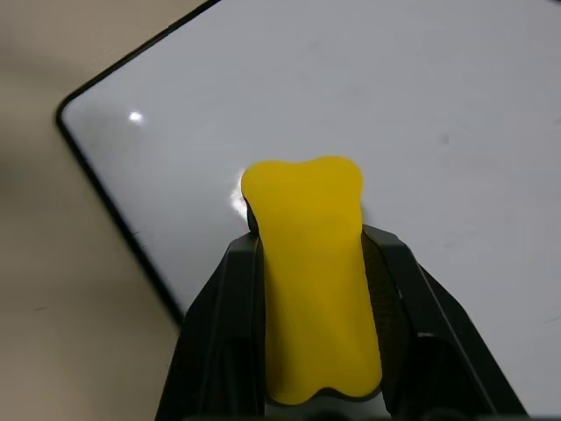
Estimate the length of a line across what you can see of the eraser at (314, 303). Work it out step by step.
True size ≈ 6.0 cm
Edges: (299, 162), (324, 387)
Size in pixels = √((324 − 299)² + (387 − 162)²) = 226 px
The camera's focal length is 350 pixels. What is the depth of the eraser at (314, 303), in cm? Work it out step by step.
Distance from the camera = focal length × true size ÷ size in pixels = 350 × 6.0 ÷ 226 = 9.3 cm
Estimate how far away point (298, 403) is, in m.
0.08
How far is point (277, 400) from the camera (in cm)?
8.1
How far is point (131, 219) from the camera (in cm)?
11.8
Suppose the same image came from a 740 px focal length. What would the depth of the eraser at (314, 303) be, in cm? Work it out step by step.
Distance from the camera = focal length × true size ÷ size in pixels = 740 × 6.0 ÷ 226 = 19.6 cm
